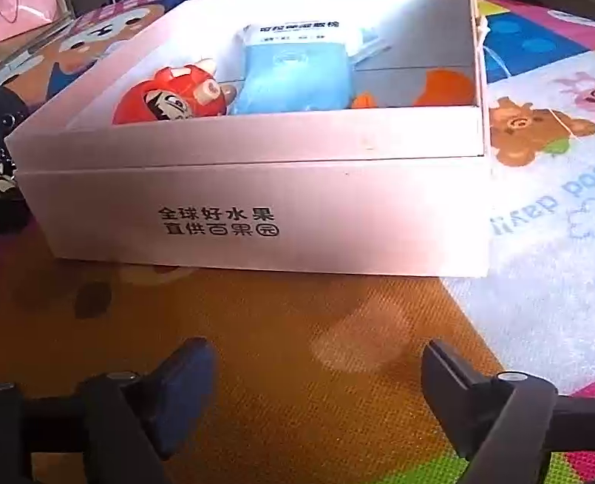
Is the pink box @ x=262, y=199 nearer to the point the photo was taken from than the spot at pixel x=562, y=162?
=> Yes.
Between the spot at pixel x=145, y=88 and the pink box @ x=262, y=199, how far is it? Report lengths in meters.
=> Roughly 0.120 m.
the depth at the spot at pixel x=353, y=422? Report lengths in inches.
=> Roughly 6.2 in.
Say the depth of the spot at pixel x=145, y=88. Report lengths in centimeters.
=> Roughly 27.1 cm.
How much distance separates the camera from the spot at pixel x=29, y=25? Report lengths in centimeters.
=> Roughly 219.2 cm.
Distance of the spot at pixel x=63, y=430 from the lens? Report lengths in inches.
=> Roughly 3.2 in.
